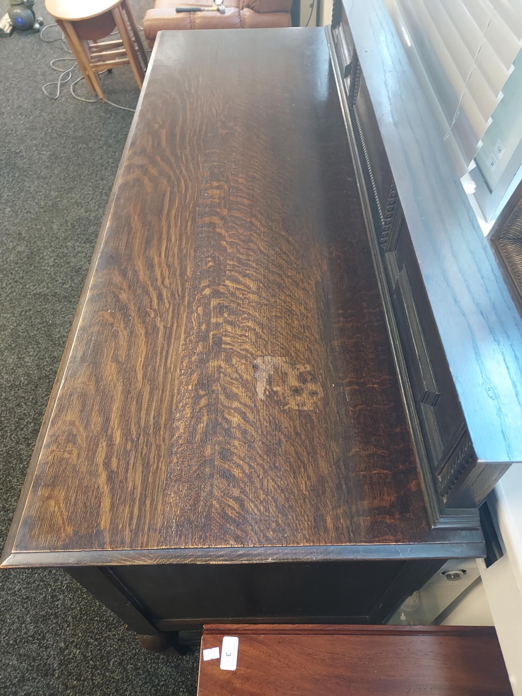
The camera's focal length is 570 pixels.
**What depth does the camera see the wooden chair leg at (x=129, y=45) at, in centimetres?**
The wooden chair leg at (x=129, y=45) sits about 244.8 centimetres away.

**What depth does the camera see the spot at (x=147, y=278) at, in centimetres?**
The spot at (x=147, y=278) sits about 110.7 centimetres away.

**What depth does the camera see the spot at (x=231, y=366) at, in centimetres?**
The spot at (x=231, y=366) sits about 100.7 centimetres away.

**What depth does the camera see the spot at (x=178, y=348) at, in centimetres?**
The spot at (x=178, y=348) sits about 102.7 centimetres away.

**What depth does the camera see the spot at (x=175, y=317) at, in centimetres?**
The spot at (x=175, y=317) sits about 105.9 centimetres away.

